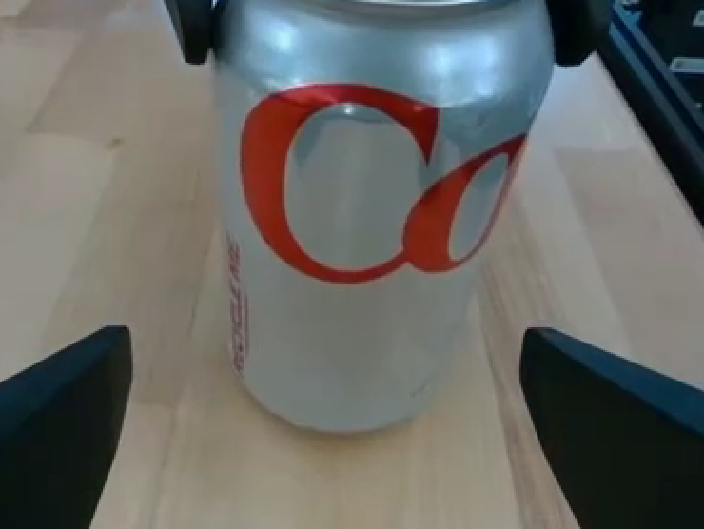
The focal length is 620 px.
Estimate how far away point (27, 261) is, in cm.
22.0
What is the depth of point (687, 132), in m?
0.273
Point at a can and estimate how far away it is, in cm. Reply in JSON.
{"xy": [385, 31], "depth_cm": 9.6}
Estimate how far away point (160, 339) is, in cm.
19.6
